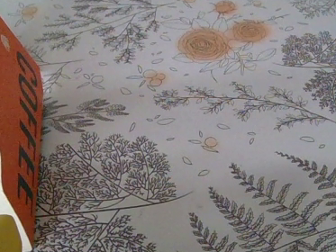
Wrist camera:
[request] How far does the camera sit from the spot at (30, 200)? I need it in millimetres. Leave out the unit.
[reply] 178
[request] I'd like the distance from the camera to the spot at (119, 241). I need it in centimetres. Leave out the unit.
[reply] 17.9
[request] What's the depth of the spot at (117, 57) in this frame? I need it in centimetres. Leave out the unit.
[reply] 26.4
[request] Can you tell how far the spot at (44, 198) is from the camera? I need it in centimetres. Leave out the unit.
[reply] 19.5
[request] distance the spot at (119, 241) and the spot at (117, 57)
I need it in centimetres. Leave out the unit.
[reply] 13.9
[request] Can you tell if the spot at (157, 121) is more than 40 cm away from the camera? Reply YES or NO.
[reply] NO
